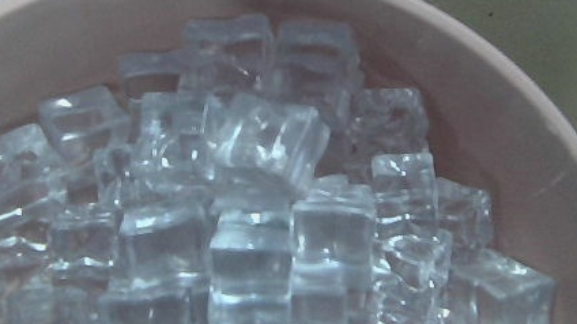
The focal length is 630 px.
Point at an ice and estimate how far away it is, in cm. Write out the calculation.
Location: (83, 121)
Edge pixels: (49, 139), (117, 104)
Size in the image = sqrt((117 - 49)**2 + (139 - 104)**2) = 76 px
True size ~ 2.2 cm
Distance = focal length * true size / size in the image = 630 * 2.2 / 76 = 18.2 cm
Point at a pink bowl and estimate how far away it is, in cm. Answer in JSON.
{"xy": [49, 38], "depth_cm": 15.3}
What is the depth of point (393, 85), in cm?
18.5
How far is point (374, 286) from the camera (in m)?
0.185
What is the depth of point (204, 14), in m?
0.166
